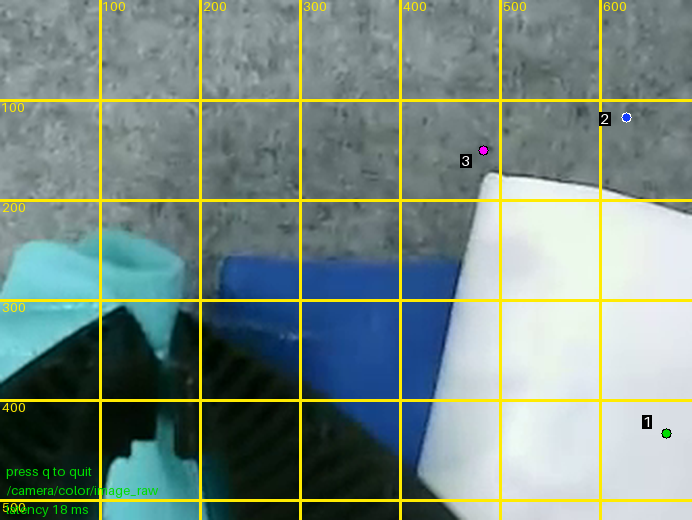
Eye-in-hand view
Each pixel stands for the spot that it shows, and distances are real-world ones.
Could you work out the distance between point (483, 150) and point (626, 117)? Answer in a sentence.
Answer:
The distance of point (483, 150) from point (626, 117) is about 2.8 cm.
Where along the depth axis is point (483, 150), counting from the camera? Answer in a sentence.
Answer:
From the viewpoint of this photo, point (483, 150) is 18.2 cm away.
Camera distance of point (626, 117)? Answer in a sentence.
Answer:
The distance from the camera to point (626, 117) comes out to 18.7 cm.
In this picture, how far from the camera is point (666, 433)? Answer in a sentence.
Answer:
Judging by eye, point (666, 433) is 16.4 cm from the camera.
